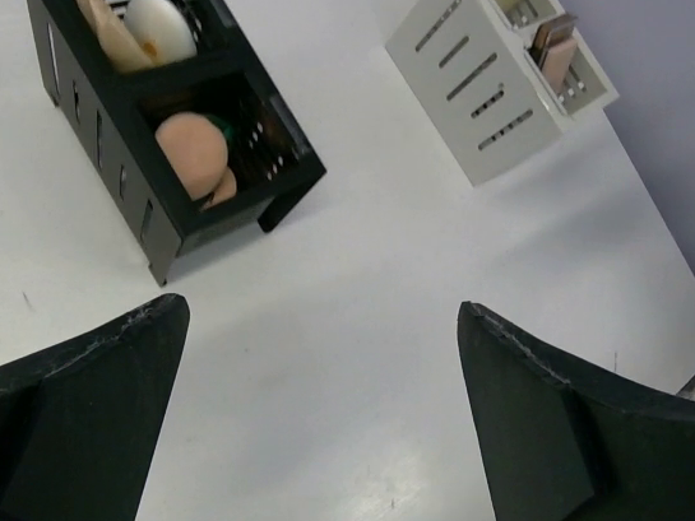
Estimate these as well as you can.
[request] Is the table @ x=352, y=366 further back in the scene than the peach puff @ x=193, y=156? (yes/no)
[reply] Yes
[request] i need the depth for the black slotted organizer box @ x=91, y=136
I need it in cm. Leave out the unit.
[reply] 33.8
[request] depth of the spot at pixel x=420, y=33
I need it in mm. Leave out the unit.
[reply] 513
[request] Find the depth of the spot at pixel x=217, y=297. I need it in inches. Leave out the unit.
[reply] 16.0
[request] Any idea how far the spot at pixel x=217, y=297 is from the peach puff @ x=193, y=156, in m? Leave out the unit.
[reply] 0.127
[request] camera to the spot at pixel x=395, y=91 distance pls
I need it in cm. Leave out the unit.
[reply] 54.8
